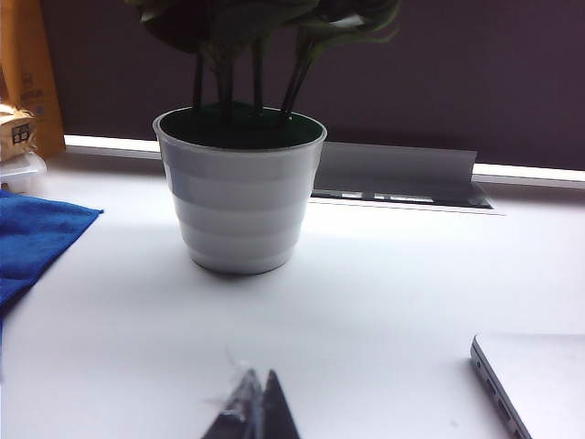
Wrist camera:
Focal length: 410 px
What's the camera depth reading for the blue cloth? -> Relative to the camera, the blue cloth sits at a depth of 0.417 m.
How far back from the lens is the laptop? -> In camera coordinates, the laptop has a depth of 0.277 m.
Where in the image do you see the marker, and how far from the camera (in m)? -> I don't see the marker anywhere in the frame.
